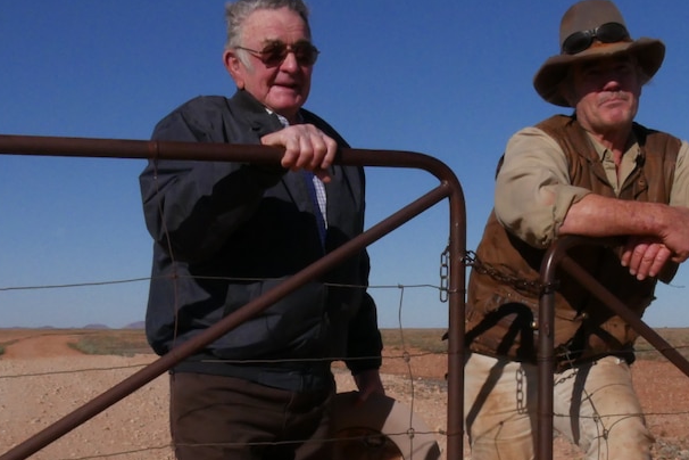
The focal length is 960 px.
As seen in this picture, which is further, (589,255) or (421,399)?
(421,399)

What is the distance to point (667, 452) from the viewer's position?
8802 mm

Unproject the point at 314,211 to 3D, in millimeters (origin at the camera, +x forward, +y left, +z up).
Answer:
(3070, 96, 60)

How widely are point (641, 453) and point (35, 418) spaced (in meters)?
9.32

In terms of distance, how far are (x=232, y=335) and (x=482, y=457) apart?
1104 mm

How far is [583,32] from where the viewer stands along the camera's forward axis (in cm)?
343

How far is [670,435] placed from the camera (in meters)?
10.2

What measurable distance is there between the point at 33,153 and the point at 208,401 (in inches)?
35.6

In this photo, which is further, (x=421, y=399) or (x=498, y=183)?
(x=421, y=399)

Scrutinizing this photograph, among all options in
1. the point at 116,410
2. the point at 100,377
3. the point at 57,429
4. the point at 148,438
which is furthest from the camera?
the point at 100,377

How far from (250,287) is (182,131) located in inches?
20.2

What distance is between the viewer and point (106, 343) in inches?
1425

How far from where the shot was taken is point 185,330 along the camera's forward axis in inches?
115

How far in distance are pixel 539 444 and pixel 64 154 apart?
5.47ft

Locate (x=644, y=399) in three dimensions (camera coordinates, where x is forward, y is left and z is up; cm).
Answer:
(1353, -432, -244)

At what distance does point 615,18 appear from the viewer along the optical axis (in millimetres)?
3430

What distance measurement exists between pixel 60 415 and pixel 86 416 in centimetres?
960

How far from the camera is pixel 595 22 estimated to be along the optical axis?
135 inches

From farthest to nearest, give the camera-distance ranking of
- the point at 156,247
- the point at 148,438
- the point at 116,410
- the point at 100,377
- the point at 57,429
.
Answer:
1. the point at 100,377
2. the point at 116,410
3. the point at 148,438
4. the point at 156,247
5. the point at 57,429

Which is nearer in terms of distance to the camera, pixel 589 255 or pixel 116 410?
pixel 589 255

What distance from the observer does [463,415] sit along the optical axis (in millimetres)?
3019

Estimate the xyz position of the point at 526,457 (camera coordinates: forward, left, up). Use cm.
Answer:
(334, -65, -80)

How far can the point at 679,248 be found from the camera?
3.01m
